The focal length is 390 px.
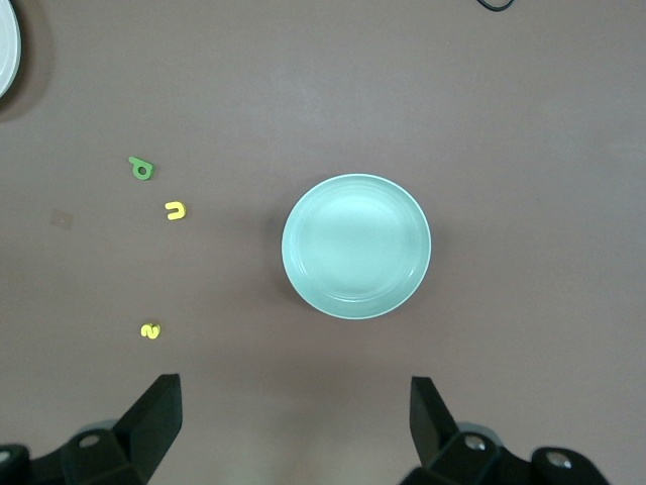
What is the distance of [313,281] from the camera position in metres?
0.543

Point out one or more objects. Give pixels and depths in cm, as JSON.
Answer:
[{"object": "green plate", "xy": [355, 246], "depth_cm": 53.8}]

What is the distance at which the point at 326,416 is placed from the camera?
599 mm

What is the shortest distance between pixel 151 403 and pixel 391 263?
17.44 inches

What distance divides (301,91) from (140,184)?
248 millimetres

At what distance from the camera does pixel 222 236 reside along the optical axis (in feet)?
1.771

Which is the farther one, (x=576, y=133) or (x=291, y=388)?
(x=291, y=388)

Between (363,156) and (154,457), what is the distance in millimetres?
445

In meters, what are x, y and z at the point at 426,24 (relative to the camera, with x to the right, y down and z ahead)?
(0.125, -0.272, 0.482)

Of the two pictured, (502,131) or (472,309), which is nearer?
(502,131)

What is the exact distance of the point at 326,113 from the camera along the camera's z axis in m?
0.505

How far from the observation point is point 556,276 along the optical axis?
1.811 ft

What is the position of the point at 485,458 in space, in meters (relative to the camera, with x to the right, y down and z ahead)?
(0.040, 0.054, 0.098)

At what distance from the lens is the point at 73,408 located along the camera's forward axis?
1.955 feet

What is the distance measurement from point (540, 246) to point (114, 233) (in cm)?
59.3

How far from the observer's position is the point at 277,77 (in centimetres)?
49.6

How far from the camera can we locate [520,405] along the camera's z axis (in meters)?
0.595

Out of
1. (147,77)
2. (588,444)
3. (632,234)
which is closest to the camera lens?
(147,77)
